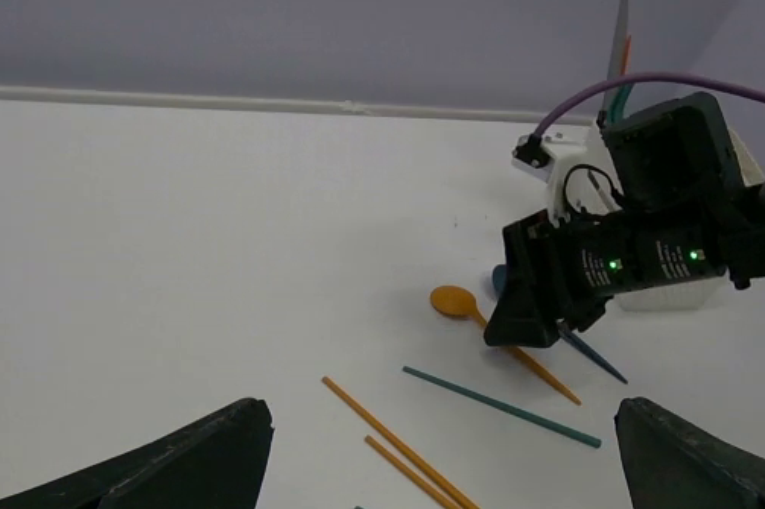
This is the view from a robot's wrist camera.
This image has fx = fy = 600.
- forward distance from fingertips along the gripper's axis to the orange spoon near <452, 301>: 30.6 cm
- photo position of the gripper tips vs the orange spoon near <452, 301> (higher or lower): lower
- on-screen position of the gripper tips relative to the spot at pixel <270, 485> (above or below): above
